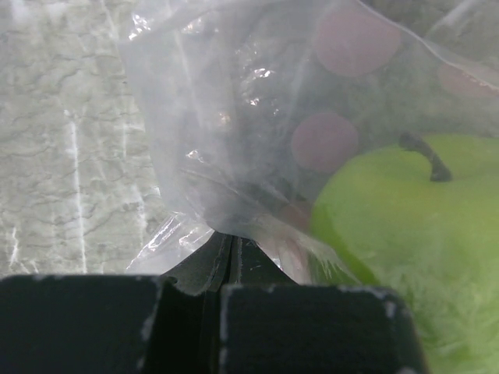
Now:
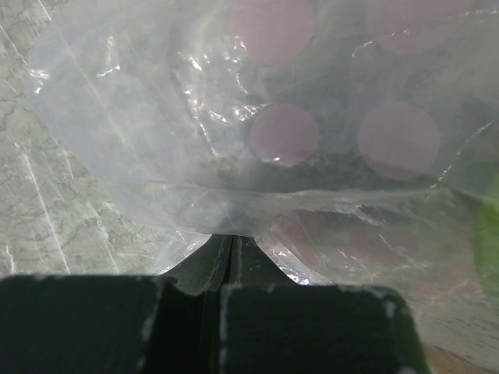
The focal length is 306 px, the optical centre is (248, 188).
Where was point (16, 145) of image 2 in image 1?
[66, 112]
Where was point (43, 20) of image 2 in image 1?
out of view
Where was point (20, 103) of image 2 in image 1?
[88, 64]
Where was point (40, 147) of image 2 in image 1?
[96, 118]
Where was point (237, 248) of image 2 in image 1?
on the gripper
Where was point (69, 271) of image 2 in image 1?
[84, 262]
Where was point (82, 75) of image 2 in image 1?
[174, 41]
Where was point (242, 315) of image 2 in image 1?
on the gripper
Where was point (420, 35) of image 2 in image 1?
out of view
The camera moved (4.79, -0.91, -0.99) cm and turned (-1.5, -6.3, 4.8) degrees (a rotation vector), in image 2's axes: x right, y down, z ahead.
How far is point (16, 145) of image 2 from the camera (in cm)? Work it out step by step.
Match in image 1: (66, 112)
Lens distortion: small
Without the rotation = (66, 112) rotated by (1.5, 6.3, -4.8) degrees = (102, 121)
Disparity in x = 102 - 16 = 86 px
Pixels from centre = 102 - 248 = -146 px
Depth = (focal length × move right - pixels from centre × move ahead) / disparity = (306 × 4.79 - (-146) × (-0.99)) / 86 = (1465.74 - 144.54) / 86 = 1321.2 / 86 = 15.4 cm
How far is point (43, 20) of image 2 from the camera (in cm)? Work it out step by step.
Match in image 1: out of view, so can't triangulate
Estimated depth ≈ 11.2 cm
